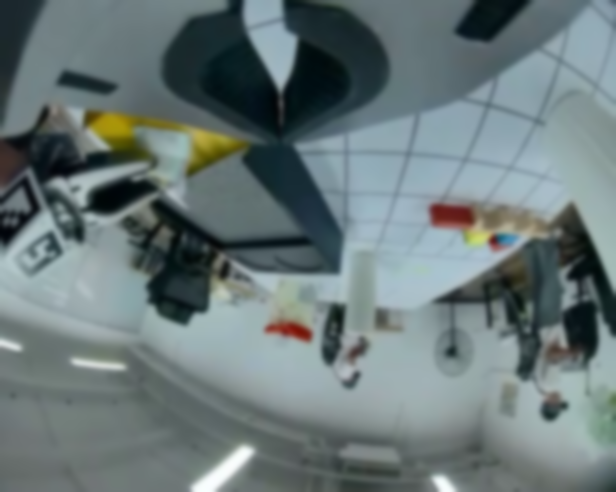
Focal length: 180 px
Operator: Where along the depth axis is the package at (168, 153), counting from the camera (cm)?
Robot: 17.7
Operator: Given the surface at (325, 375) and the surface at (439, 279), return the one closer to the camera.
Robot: surface at (439, 279)
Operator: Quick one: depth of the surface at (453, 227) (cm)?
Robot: 23.1
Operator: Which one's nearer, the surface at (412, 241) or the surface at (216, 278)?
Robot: surface at (412, 241)
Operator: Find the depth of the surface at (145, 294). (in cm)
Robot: 382.0
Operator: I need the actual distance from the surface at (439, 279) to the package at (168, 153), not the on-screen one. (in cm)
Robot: 67.3
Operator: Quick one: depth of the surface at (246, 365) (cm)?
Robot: 325.4
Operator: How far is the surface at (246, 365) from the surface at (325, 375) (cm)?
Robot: 154.0
